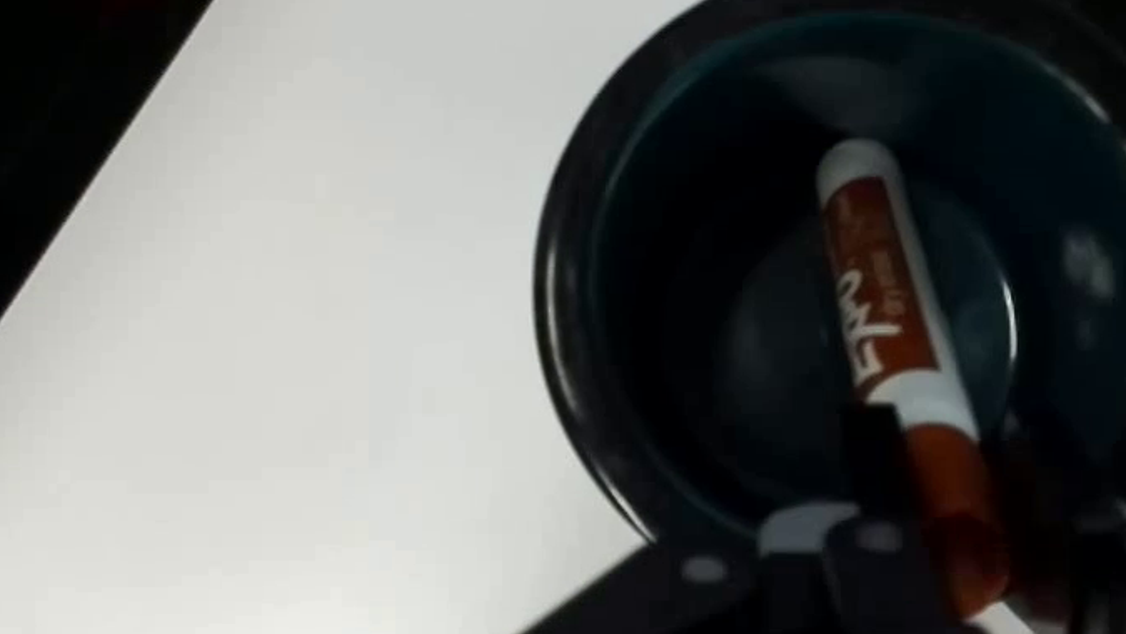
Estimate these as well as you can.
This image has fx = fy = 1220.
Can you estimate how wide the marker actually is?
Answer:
1.6 cm.
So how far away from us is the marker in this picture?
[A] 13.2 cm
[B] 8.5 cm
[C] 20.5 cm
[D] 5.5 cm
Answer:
C
